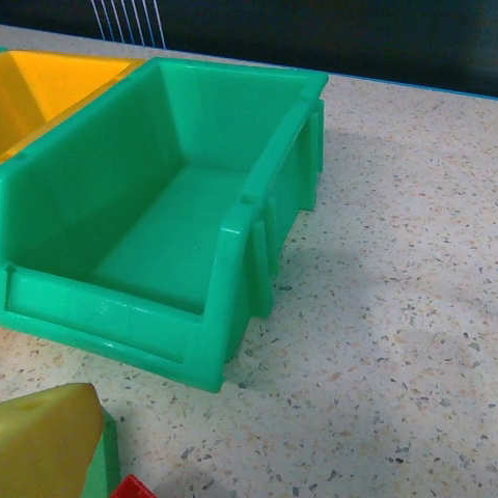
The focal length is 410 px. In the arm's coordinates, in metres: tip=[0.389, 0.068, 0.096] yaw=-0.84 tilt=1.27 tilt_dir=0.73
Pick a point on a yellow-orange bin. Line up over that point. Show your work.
Yellow-orange bin: at (17, 92)
Going straight down, the gripper lands: below the picture
Error right in the picture: about -0.203 m
Error up in the picture: about 0.248 m
Picture right, in the arm's axes = (cos(yaw), sin(yaw)) = (cos(-0.84), sin(-0.84)) = (0.667, -0.745)
Picture up, in the arm's axes = (-sin(yaw), cos(yaw)) = (0.745, 0.667)
Move = error right * picture right + error up * picture up = -0.203 * (0.667, -0.745) + 0.248 * (0.745, 0.667) = (0.049, 0.317) m
Goal = tip + move = (0.389, 0.068) + (0.049, 0.317) = (0.438, 0.385) m
Length of the move = sqrt(0.049^2 + 0.317^2) = 0.321 m
Already lined up (within 0.02 m)? 0.321 >= 0.02, so no
